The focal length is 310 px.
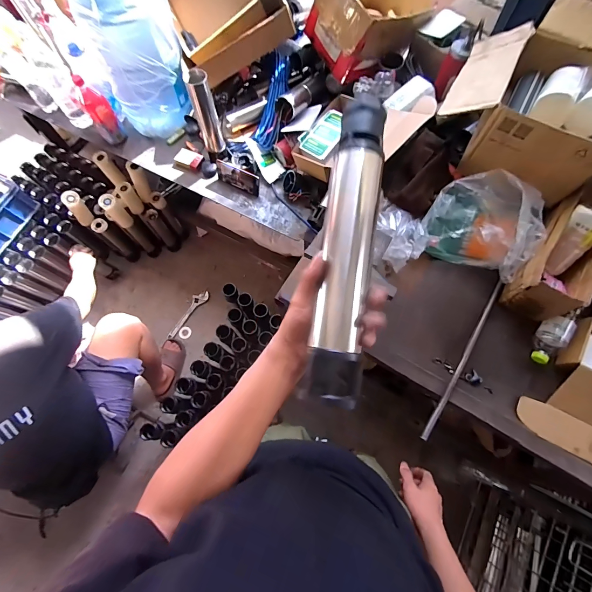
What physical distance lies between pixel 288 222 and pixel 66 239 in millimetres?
1116

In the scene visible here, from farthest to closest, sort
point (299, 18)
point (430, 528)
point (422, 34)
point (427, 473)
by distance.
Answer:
point (299, 18)
point (422, 34)
point (427, 473)
point (430, 528)

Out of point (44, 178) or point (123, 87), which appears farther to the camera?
point (44, 178)

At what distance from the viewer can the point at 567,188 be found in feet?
2.36

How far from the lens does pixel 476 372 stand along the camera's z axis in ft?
2.53

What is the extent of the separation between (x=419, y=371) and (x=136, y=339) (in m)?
0.94

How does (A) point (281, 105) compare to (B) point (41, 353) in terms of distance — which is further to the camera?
(A) point (281, 105)

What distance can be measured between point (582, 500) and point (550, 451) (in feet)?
3.02

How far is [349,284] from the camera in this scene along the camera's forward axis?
0.35m

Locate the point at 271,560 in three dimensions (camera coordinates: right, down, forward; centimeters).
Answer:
(-1.9, 20.1, 23.8)

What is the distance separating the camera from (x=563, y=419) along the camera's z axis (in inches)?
28.15

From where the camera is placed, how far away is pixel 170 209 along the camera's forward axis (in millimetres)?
1721

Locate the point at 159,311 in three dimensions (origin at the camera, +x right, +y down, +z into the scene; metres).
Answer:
(-0.689, 0.080, 1.585)

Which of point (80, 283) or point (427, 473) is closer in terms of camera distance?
point (427, 473)

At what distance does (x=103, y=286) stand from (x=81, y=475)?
894mm

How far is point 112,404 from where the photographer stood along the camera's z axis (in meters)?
1.07

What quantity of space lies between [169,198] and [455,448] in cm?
187.9

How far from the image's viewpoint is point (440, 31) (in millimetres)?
1006

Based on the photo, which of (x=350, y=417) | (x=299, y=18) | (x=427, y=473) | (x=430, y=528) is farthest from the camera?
(x=350, y=417)

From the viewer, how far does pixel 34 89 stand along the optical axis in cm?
117.7

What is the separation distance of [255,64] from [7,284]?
4.559ft

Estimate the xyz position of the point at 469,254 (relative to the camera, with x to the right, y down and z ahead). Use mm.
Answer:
(467, -112, 845)

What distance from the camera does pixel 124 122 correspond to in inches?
46.62
